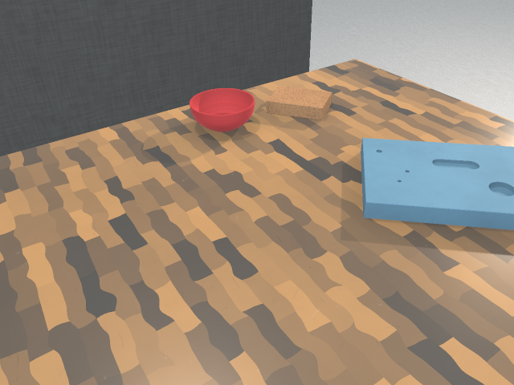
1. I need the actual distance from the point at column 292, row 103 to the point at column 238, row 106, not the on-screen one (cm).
Around 8 centimeters.
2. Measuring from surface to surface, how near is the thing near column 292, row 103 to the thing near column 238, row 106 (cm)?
Around 3 centimeters.
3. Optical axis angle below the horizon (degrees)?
Around 36 deg.
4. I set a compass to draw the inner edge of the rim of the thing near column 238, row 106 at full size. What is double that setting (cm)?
Around 8 centimeters.
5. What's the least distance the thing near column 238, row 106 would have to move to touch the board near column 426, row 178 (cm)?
Around 15 centimeters.
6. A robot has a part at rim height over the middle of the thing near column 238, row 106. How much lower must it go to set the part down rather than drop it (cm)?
Around 3 centimeters.
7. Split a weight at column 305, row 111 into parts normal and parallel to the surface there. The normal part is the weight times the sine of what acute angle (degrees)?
Around 0 deg.
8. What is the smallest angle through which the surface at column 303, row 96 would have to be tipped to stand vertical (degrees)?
Around 90 deg.
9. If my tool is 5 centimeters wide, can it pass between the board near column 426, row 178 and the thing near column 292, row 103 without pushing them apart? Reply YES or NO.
YES.
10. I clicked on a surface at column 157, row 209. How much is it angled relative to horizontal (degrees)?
Around 0 deg.
